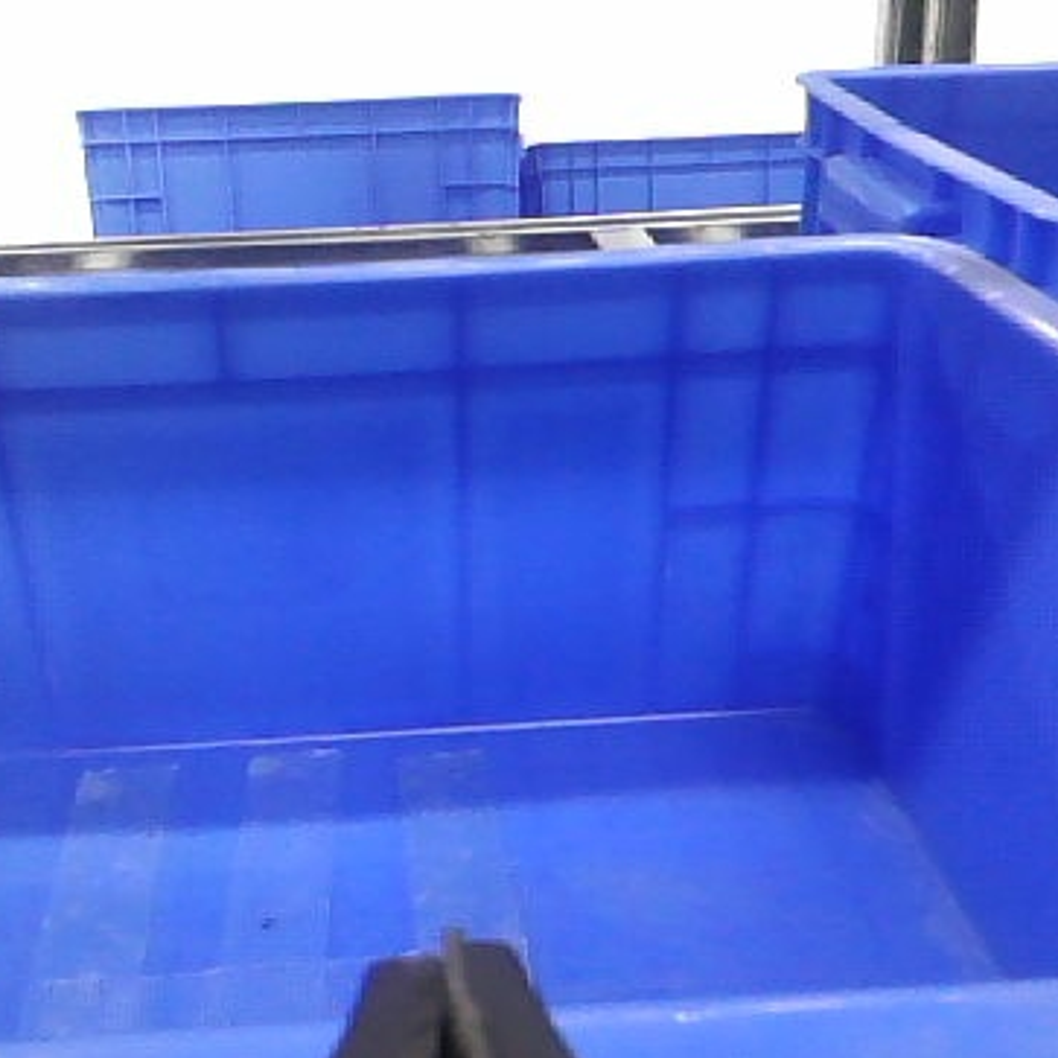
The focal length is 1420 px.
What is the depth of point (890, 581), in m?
0.427
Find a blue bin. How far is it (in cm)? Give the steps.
Location: (397, 158)
Endpoints: (87, 173), (518, 156)
Apparent size = sqrt((518 - 87)^2 + (173 - 156)^2) = 431 px
Real size: about 33.0 cm
Distance from the camera = focal length * real size / apparent size = 1420 * 33.0 / 431 = 108.7 cm
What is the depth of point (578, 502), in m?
0.430
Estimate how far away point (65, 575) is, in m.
0.434
